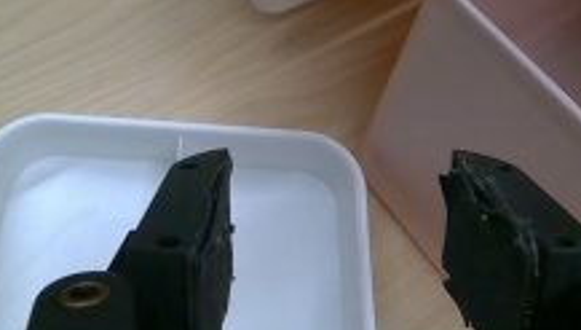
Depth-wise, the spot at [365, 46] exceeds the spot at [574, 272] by 24.4 centimeters.
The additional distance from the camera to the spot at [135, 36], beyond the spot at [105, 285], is 22.8 centimeters.
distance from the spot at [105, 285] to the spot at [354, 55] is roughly 26.0 centimeters
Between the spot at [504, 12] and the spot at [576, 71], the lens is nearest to the spot at [504, 12].
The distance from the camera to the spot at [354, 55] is 31.4 centimeters.
